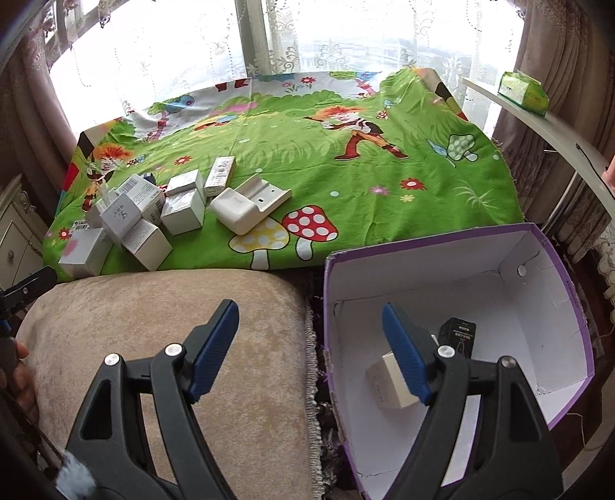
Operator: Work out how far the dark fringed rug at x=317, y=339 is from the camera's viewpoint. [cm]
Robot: 21.5 cm
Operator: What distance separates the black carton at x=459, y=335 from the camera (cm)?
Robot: 22.0 cm
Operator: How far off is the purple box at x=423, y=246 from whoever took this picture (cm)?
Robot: 22.5 cm
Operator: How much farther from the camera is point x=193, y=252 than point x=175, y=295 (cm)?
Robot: 7.9 cm
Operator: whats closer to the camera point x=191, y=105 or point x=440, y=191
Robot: point x=440, y=191
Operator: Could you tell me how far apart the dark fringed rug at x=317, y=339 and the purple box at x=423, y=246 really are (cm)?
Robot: 14.1 cm
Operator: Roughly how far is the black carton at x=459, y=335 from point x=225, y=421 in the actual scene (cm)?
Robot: 25.3 cm
